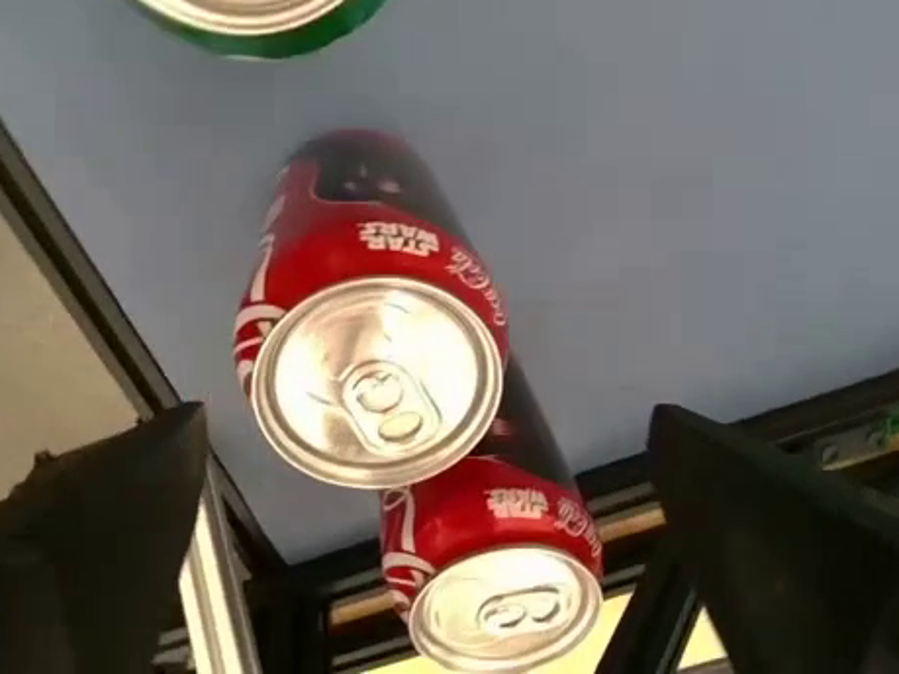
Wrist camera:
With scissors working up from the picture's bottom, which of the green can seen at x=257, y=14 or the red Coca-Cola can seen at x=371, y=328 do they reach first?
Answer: The red Coca-Cola can.
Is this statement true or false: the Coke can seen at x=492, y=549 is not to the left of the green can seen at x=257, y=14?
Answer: True.
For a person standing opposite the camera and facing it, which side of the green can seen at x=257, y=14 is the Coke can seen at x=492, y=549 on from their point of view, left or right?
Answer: Left.
